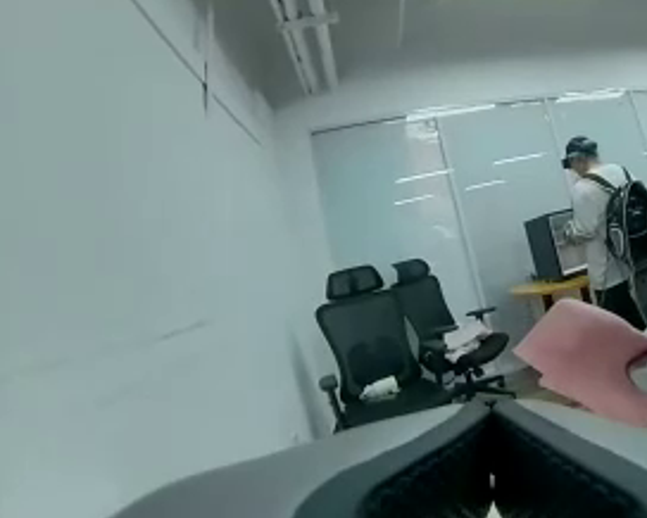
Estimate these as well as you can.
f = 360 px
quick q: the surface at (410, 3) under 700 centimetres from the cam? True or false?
True.
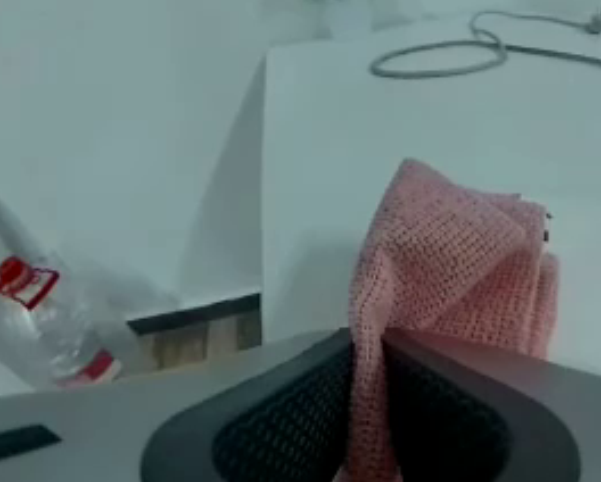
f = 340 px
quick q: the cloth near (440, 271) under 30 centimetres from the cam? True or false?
True.
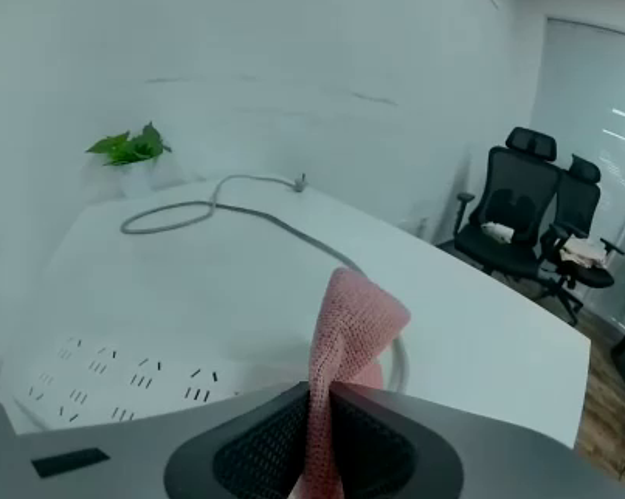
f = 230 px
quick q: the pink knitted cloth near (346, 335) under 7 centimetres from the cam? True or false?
False.
